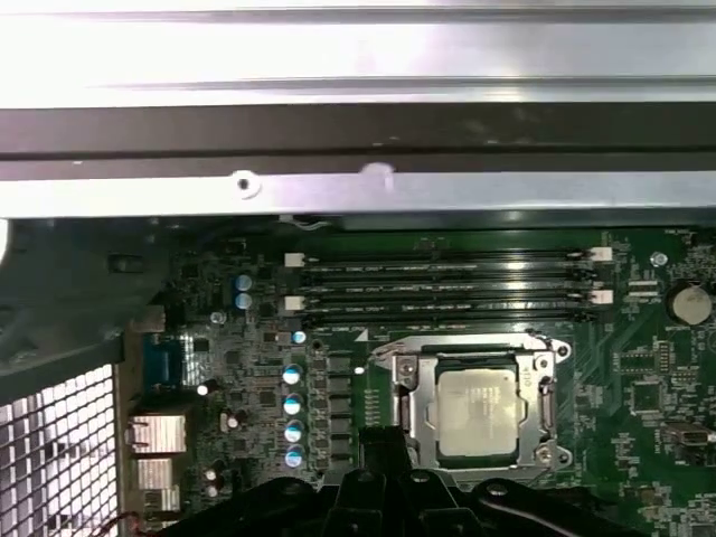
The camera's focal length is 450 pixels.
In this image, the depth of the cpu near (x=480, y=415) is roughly 0.22 m.
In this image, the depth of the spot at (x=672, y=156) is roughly 0.08 m.
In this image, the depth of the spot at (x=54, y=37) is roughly 0.24 m.
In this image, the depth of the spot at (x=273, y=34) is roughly 0.25 m.
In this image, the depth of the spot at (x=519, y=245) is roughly 0.23 m.
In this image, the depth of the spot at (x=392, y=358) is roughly 0.22 m.
